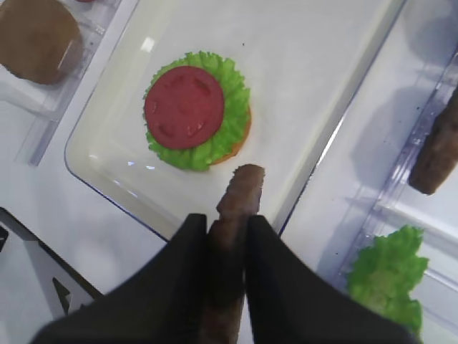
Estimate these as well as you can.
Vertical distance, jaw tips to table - 19.8 centimetres
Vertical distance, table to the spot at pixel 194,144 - 2.9 centimetres
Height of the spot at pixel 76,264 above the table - 0.0 centimetres
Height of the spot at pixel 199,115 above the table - 3.0 centimetres
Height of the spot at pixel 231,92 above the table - 2.3 centimetres
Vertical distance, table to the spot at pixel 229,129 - 2.2 centimetres
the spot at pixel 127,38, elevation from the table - 2.0 centimetres
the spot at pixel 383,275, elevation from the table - 5.7 centimetres
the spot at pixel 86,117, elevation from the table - 2.1 centimetres
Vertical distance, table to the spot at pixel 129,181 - 0.0 centimetres
